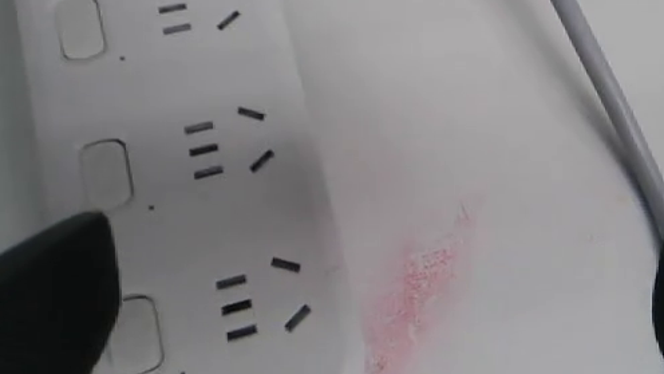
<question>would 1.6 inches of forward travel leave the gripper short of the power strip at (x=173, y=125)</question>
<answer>Yes</answer>
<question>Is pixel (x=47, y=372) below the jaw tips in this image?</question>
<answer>Yes.</answer>
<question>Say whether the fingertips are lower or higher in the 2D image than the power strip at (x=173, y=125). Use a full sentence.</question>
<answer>The fingertips are lower in the 2D image.</answer>
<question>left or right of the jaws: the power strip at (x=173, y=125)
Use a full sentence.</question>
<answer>To bring the tool in line with the power strip at (x=173, y=125), nudge it left.</answer>
